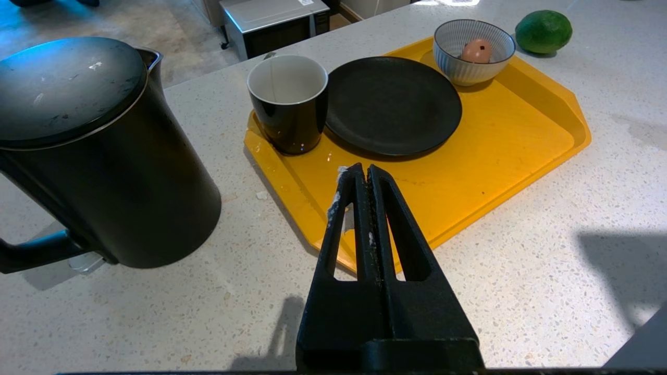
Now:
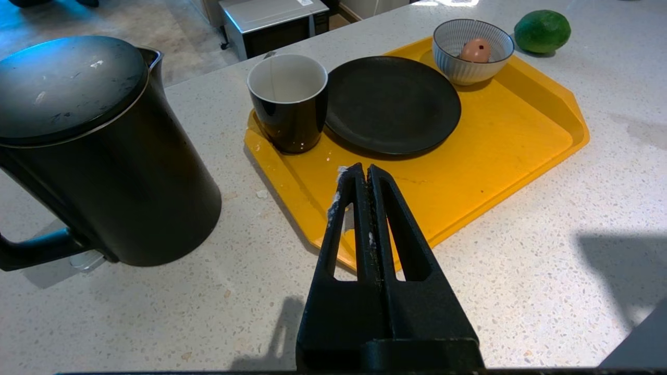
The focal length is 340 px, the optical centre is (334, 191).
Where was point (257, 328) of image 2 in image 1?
[257, 330]
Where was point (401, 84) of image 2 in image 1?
[402, 84]
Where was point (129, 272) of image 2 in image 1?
[128, 273]
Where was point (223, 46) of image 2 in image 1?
[223, 45]
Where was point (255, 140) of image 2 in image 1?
[255, 141]
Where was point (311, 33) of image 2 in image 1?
[312, 33]
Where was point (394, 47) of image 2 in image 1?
[394, 48]
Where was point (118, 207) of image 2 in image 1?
[117, 209]
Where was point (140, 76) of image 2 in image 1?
[139, 77]
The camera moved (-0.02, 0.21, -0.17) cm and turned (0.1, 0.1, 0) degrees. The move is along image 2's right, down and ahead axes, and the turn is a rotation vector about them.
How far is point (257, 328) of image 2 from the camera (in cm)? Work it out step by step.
Match in image 1: (257, 330)
Lens distortion: small
Without the rotation = (257, 330) rotated by (-0.1, -0.1, 0) degrees = (256, 331)
Parallax in y = 331 − 328 = 3 px, too small to triangulate
Estimated depth ≈ 32.9 cm
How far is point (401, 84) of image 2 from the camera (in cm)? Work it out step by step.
Match in image 1: (402, 84)
Lens distortion: small
Without the rotation = (402, 84) rotated by (-0.1, -0.1, 0) degrees = (401, 85)
Parallax in y = 85 − 84 = 1 px, too small to triangulate
Estimated depth ≈ 52.2 cm
